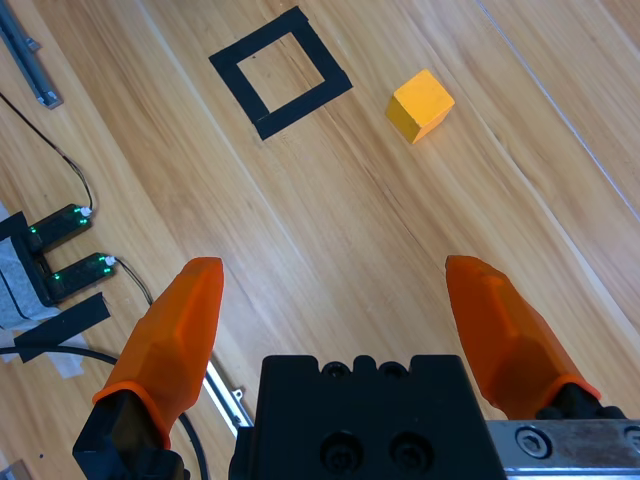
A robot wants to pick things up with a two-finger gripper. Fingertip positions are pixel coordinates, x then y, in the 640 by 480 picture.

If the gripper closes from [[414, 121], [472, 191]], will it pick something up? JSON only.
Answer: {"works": false, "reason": "finger_hits_object"}

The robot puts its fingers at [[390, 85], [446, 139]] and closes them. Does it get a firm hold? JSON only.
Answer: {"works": true}

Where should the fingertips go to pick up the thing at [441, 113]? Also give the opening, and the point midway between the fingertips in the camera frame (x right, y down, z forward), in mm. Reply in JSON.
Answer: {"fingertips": [[409, 70], [421, 159]], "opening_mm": 88, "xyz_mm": [90, -125, 365]}

